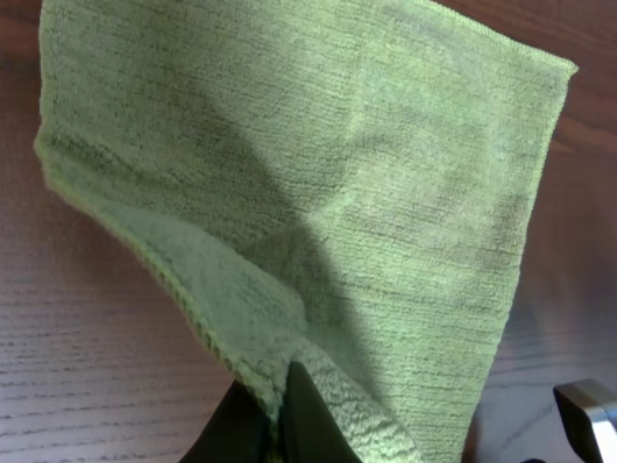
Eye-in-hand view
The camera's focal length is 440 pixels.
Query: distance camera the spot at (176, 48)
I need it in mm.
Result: 190 mm from the camera.
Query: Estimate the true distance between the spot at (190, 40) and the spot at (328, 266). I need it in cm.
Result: 12.7 cm
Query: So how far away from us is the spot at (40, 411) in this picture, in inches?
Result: It's roughly 6.7 in from the lens.
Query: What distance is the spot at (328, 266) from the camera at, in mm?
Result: Its depth is about 231 mm.
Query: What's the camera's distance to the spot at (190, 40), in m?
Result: Approximately 0.193 m.
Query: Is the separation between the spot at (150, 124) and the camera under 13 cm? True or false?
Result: False
